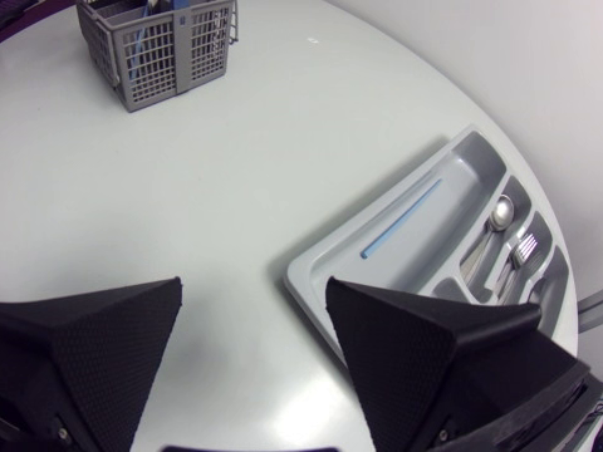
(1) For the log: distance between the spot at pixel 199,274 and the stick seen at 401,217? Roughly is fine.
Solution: ~21 cm
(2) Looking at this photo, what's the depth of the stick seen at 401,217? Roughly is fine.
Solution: Looks like 29 cm.
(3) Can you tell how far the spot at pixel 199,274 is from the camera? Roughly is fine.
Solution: Estimated at 22 cm.
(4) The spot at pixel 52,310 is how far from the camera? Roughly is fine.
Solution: It's about 4 cm away.
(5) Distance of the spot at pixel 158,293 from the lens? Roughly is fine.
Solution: Somewhere near 9 cm.
